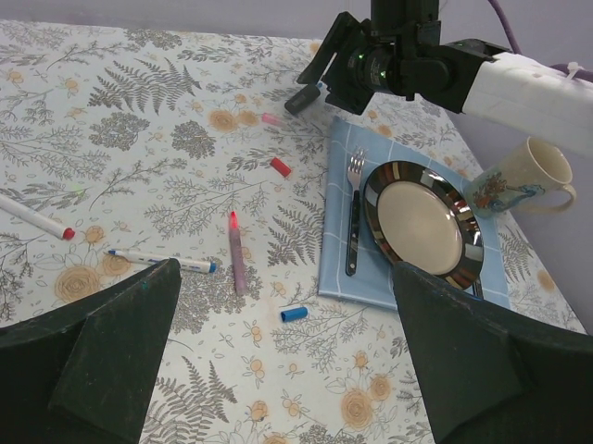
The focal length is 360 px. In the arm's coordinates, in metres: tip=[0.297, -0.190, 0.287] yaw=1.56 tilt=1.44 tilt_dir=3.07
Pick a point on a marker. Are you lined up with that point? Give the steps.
Marker: at (25, 213)
Where the gripper would land if it went straight down: (180, 370)
Offset right in the picture ≈ -0.174 m
Offset up in the picture ≈ 0.131 m
Picture right, in the arm's axes = (cos(yaw), sin(yaw)) = (cos(1.56), sin(1.56)) = (0.011, 1.000)
Picture up, in the arm's axes = (-sin(yaw), cos(yaw)) = (-1.000, 0.011)
Move = offset right × picture right + offset up × picture up = -0.174 × (0.011, 1.000) + 0.131 × (-1.000, 0.011) = (-0.133, -0.173) m
Goal = tip + move = (0.297, -0.190) + (-0.133, -0.173) = (0.164, -0.363) m
Distance to move = √((-0.133)² + (-0.173)²) = 0.218 m
Lined up (within 0.02 m)? 0.218 ≥ 0.02, so no
